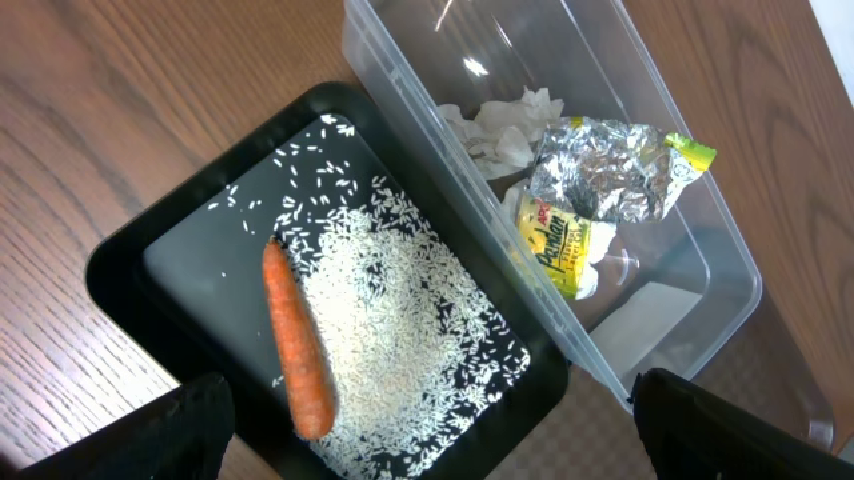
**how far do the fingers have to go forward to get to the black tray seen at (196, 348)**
14.5 cm

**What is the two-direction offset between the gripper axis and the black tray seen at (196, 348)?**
14.9 cm to the left / 11.1 cm down

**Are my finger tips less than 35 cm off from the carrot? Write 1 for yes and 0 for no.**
1

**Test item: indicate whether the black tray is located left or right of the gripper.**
Left

